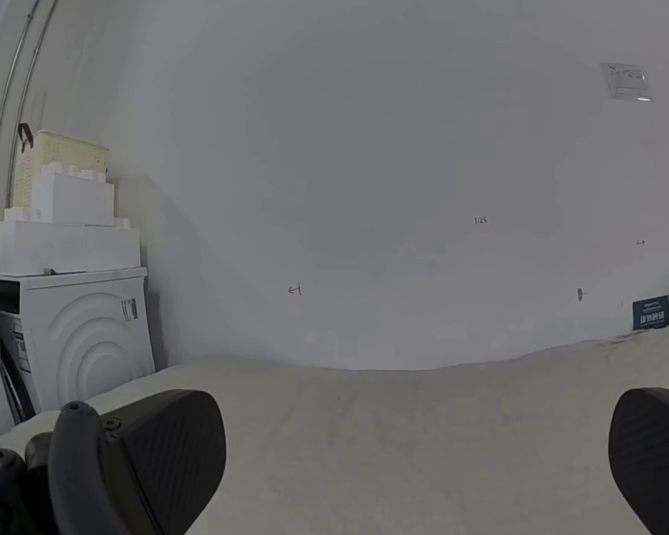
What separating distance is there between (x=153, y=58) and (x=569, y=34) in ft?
6.083

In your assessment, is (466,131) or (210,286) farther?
(210,286)

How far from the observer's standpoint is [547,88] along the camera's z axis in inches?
37.86

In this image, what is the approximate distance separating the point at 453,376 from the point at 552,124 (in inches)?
35.93

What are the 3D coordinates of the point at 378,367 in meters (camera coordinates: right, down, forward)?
(0.138, 0.345, 1.174)

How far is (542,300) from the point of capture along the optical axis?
1021 millimetres

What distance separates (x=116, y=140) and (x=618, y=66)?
223.5 centimetres

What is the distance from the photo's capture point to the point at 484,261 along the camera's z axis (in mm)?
1065

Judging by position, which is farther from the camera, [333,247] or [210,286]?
[210,286]

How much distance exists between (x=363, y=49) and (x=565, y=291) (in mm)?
1138

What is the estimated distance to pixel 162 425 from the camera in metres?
0.071

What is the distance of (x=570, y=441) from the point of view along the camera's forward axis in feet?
1.601

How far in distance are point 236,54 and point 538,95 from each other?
1.212m

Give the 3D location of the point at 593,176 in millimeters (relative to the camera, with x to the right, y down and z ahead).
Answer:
(882, -298, 944)

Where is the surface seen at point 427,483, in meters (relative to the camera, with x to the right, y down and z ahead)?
(0.129, 0.355, 0.491)

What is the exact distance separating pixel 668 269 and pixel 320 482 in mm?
1331

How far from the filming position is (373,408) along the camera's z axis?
0.816 meters

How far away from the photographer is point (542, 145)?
3.238ft

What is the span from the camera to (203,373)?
1.115 m

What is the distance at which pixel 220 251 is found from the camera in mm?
1309

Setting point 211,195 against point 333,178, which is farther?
point 211,195
